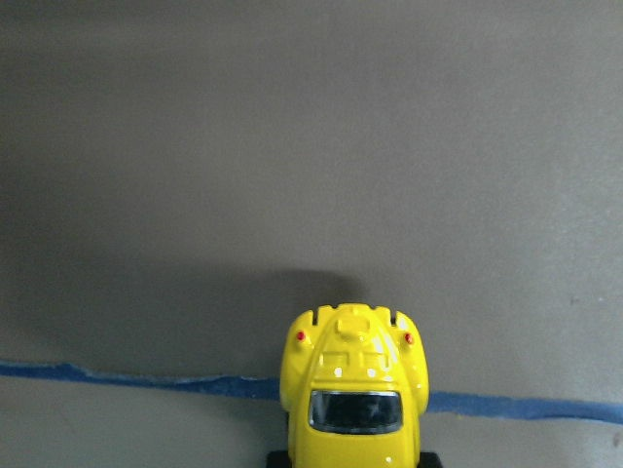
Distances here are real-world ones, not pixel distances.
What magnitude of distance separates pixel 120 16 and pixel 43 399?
0.15m

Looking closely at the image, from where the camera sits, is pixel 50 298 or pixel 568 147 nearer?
pixel 568 147

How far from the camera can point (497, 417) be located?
0.17 metres

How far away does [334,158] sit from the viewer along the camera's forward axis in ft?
0.51

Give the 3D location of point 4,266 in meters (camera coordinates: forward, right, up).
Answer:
(0.174, -0.120, -0.013)

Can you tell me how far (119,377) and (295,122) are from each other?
0.409 feet

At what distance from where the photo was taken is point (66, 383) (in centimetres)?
18.6

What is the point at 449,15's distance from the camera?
0.460 feet

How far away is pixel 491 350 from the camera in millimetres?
168

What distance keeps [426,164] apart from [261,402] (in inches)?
4.42

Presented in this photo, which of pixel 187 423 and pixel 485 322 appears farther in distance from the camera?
pixel 187 423

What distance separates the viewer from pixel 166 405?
185mm

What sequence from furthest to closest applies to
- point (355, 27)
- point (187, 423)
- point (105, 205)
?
point (187, 423) → point (105, 205) → point (355, 27)

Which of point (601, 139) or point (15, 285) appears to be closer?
point (601, 139)

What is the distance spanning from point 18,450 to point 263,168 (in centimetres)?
16.8

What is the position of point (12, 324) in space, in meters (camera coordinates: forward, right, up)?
(0.181, -0.121, -0.037)

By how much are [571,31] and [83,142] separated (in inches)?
6.53

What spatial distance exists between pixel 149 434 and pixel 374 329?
0.12m

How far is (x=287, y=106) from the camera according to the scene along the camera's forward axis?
15.1 cm

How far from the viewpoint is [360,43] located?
5.69 inches

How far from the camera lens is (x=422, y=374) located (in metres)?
0.13

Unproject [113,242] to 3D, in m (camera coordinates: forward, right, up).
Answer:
(0.168, -0.075, -0.004)

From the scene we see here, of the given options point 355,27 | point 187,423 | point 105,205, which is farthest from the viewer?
point 187,423
